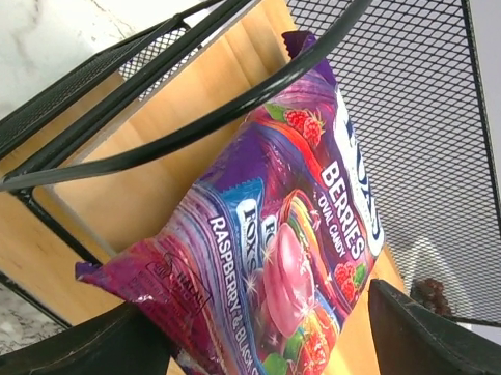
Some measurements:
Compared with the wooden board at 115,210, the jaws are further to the right in the image.
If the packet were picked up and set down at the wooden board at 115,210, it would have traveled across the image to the left.
